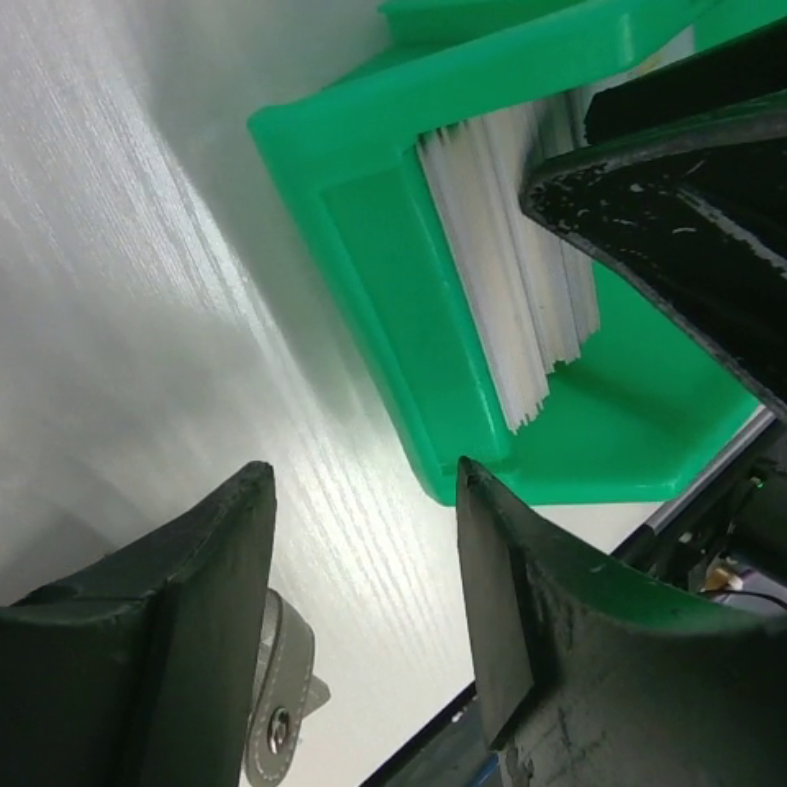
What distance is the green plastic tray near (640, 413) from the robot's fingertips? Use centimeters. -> about 8.4 centimeters
